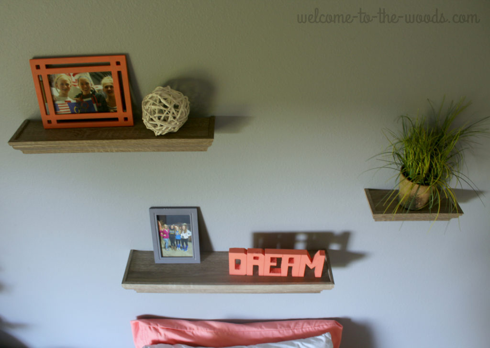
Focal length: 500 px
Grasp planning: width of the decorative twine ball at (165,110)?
4.3 inches
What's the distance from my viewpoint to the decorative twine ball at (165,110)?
44.2 inches
